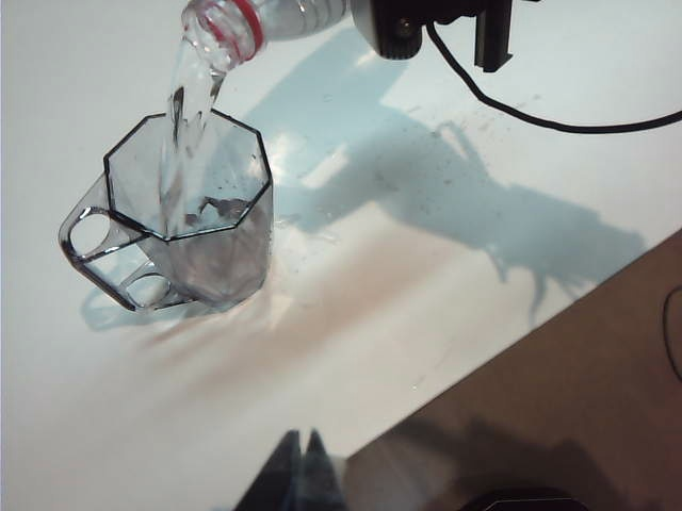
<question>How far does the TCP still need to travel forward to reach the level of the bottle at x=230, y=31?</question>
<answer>16.5 cm.</answer>
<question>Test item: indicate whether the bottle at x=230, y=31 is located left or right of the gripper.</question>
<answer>I'd say left.</answer>
